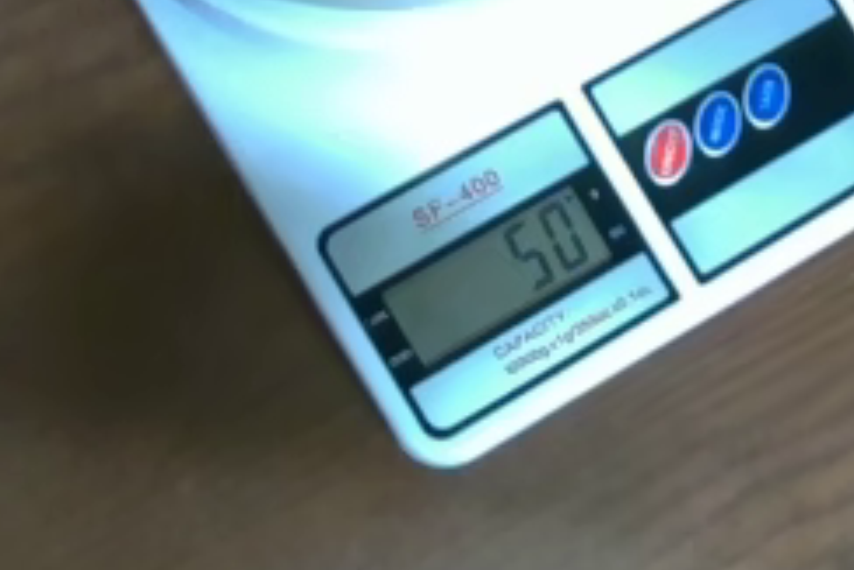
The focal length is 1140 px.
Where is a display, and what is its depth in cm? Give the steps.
Pixel: (544, 250)
Edges: (400, 330), (591, 221)
Span in pixels = √((591 − 400)² + (330 − 221)²) = 220 px
Actual span ≈ 5.3 cm
Depth = focal length × actual span ÷ span in pixels = 1140 × 5.3 ÷ 220 = 27.5 cm
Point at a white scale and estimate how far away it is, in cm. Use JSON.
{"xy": [551, 155], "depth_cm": 27.1}
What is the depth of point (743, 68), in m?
0.278
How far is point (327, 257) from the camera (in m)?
0.263
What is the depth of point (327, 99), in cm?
26.6
